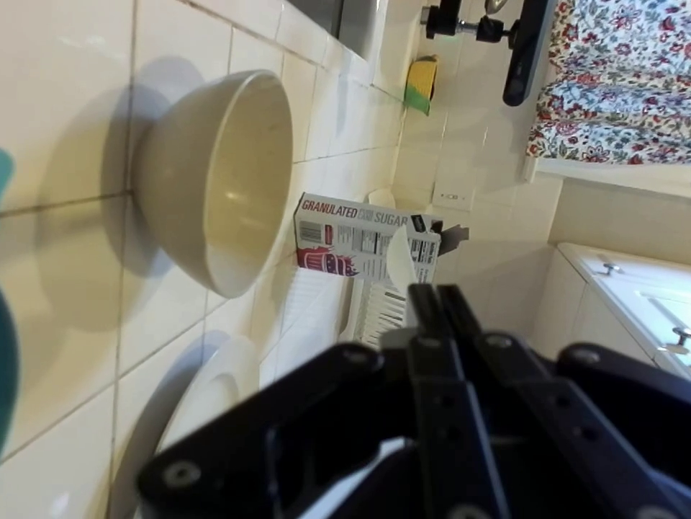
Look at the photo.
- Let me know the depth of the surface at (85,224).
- Around 250 mm
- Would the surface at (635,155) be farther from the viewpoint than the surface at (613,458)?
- Yes
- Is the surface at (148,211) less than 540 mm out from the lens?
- Yes
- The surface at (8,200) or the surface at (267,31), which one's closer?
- The surface at (8,200)
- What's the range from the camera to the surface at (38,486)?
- Around 258 mm
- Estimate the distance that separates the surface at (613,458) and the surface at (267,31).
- Around 404 mm
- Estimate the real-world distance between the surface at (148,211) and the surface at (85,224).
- Around 29 mm
